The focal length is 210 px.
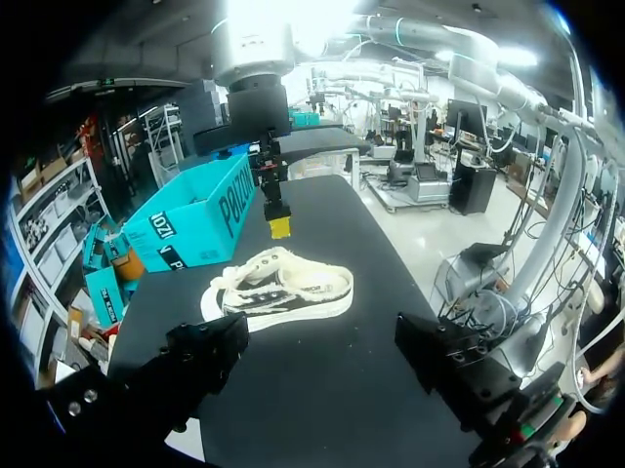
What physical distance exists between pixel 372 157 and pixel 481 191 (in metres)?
1.782

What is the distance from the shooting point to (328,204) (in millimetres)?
613

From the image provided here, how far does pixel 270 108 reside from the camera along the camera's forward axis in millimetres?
176

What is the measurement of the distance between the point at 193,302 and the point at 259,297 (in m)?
0.205

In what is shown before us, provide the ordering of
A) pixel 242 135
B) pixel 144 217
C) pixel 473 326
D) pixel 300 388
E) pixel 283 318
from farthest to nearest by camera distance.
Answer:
pixel 473 326
pixel 144 217
pixel 283 318
pixel 300 388
pixel 242 135

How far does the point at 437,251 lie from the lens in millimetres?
1404

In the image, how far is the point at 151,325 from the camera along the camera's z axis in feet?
0.985

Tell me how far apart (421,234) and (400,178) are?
861 millimetres

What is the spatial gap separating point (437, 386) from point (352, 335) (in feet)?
0.823

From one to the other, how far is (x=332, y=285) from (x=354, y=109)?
13.878 ft

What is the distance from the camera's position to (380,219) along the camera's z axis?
69.44 inches

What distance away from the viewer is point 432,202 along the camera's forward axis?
1824 mm

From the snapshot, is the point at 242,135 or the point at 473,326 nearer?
the point at 242,135

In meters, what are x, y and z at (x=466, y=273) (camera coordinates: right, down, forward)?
(0.743, 0.164, 0.840)

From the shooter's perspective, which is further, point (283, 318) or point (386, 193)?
point (386, 193)

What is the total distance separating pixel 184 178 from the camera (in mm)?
650

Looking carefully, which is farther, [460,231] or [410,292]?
[460,231]

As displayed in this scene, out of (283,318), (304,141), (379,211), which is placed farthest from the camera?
(379,211)

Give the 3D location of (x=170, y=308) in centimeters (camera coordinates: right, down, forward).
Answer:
(-31.5, 14.3, 33.8)

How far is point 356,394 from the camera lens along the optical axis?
0.705ft

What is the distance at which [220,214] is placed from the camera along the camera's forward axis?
16.03 inches

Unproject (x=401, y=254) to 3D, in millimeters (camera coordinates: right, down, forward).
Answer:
(596, 100, 1402)

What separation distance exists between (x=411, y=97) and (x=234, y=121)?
6.046ft
